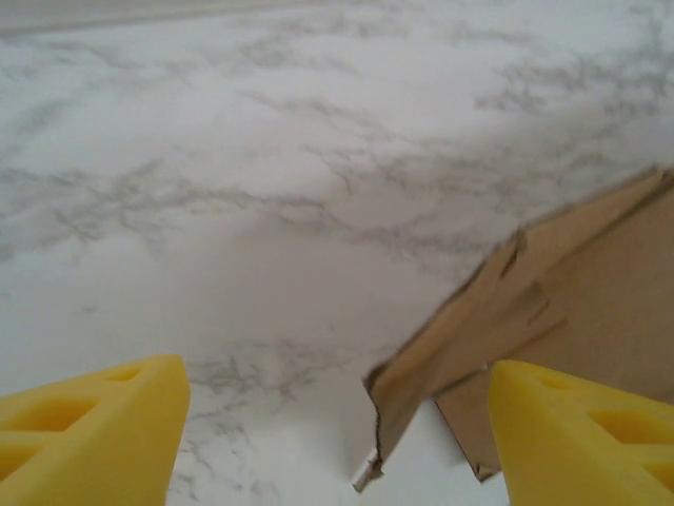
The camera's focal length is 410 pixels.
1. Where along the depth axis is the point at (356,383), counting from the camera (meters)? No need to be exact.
0.23
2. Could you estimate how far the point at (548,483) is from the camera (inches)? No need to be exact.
3
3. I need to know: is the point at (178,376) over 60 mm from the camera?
yes
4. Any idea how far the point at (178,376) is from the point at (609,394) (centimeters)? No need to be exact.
9
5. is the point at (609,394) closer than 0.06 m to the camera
no
